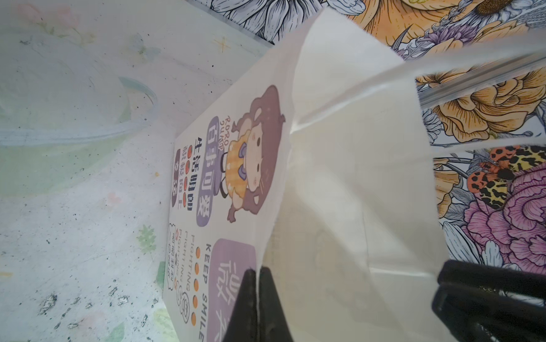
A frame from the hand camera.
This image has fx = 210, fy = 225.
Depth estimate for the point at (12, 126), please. The camera is 21.4 cm from the point at (12, 126).
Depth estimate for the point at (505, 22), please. The camera is 45.6 cm from the point at (505, 22).
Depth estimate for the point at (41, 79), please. The camera is 23.4 cm from the point at (41, 79).
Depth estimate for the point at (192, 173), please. The camera is 19.7 cm from the point at (192, 173).
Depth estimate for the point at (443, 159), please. The camera is 64.4 cm from the point at (443, 159).
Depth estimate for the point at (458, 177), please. The camera is 61.2 cm from the point at (458, 177).
